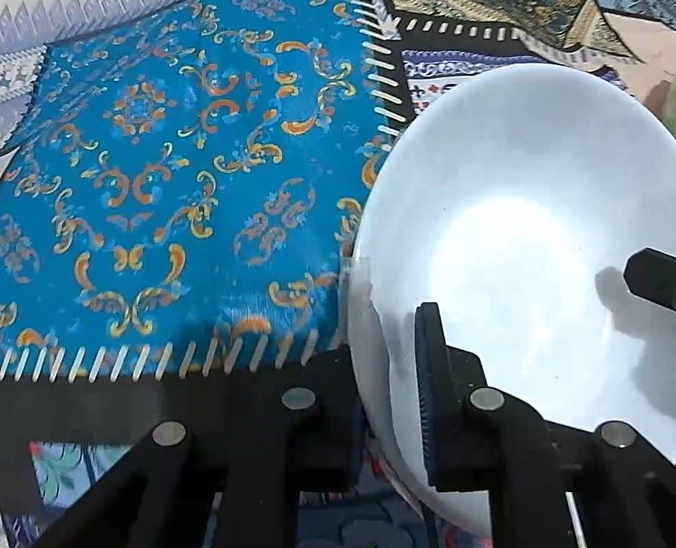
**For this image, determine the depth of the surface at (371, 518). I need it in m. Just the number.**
0.148

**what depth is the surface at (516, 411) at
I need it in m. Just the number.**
0.072

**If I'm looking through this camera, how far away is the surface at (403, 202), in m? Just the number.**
0.111

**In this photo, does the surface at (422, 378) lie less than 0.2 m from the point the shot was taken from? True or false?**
True.

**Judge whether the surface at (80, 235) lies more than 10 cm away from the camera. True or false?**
True.

